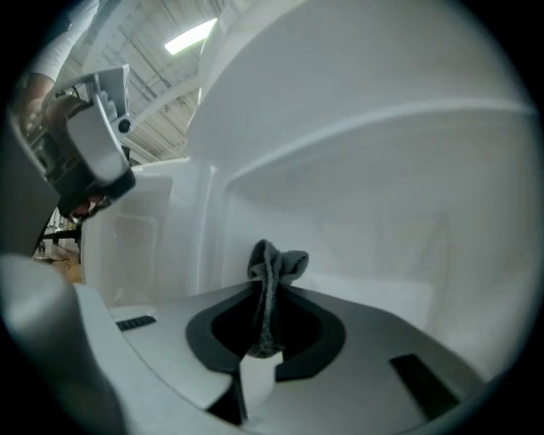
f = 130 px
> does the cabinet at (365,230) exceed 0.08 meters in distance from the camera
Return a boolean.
True
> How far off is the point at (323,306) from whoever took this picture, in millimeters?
62
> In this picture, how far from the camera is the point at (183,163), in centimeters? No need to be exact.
11
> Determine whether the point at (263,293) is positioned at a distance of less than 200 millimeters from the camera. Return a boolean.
True
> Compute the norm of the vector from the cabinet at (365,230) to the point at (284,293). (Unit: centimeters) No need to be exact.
16
